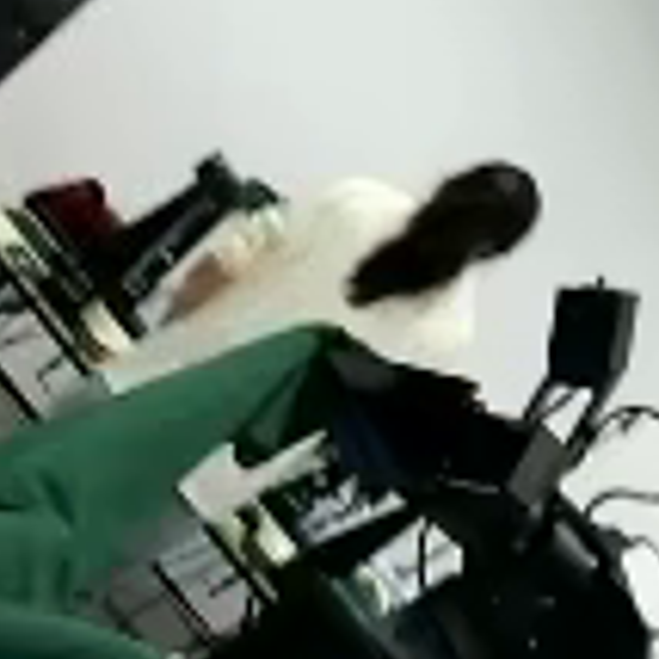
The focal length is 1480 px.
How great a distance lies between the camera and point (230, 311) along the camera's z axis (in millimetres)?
2422

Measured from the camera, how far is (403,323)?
2356 mm

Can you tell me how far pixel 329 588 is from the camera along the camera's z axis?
1.792 meters

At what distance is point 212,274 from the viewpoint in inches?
99.97

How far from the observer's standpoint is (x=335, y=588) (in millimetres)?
1796

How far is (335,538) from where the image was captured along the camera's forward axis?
2709 millimetres

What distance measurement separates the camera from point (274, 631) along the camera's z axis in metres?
1.799
